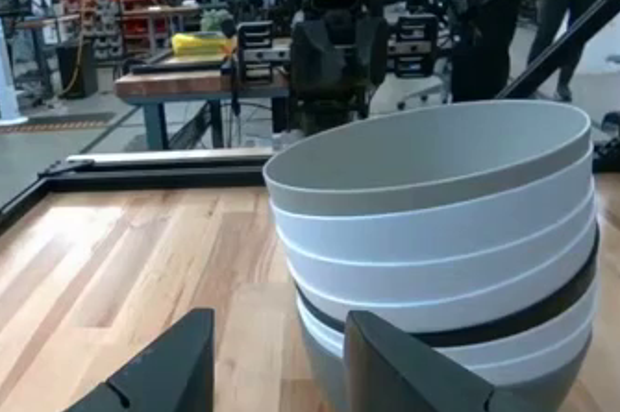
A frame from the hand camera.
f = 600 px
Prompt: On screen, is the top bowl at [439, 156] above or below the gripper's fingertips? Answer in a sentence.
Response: The top bowl at [439, 156] appears above the gripper's fingertips in the 2D image.

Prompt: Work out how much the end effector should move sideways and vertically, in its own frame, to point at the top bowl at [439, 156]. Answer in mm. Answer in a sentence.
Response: Aligning the claw with the top bowl at [439, 156] in the tool frame takes 112 millimetres right and 23 millimetres down.

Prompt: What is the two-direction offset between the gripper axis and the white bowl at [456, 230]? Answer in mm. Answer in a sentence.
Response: In the tool frame, pointing the fingers straight at the white bowl at [456, 230] calls for a shift of 75 millimetres right and 22 millimetres down.

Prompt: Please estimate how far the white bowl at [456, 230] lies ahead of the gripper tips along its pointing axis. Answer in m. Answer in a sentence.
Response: Moving straight along its axis, the tool tip reaches the level of the white bowl at [456, 230] after 0.122 metres.

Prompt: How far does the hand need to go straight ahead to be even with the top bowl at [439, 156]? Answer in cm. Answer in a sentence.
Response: Projected onto the approach axis, the distance from the fingertips to the top bowl at [439, 156] comes to 26.1 centimetres.

